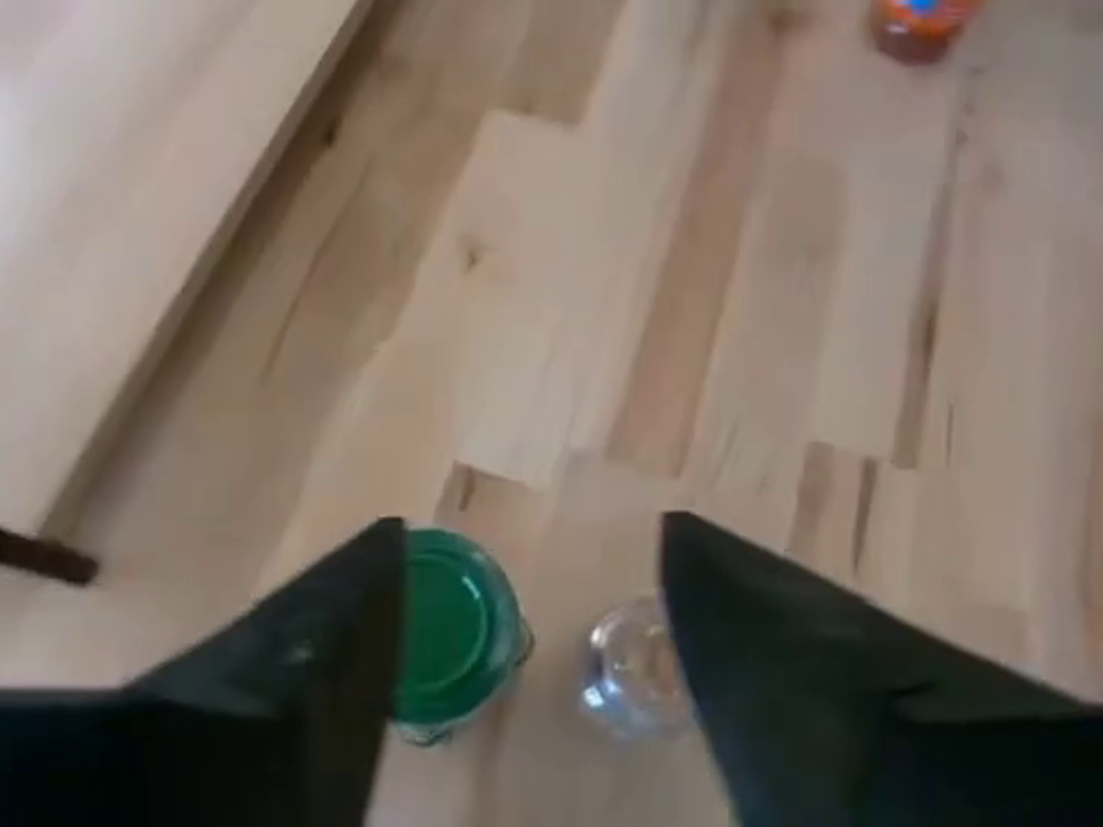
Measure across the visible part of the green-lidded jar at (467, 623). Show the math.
Real size ≈ 4.0 cm
Opposite edges: (458, 724), (475, 545)
Size in pixels = sqrt((475 - 458)^2 + (724 - 545)^2) = 180 px
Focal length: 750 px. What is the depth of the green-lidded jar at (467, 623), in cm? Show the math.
Distance = focal length * real size / size in pixels = 750 * 4.0 / 180 = 16.7 cm
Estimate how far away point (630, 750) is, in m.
0.257
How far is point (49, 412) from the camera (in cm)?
26.2
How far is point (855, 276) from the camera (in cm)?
32.5
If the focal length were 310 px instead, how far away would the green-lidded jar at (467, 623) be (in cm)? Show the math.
Distance = focal length * real size / size in pixels = 310 * 4.0 / 180 = 6.9 cm
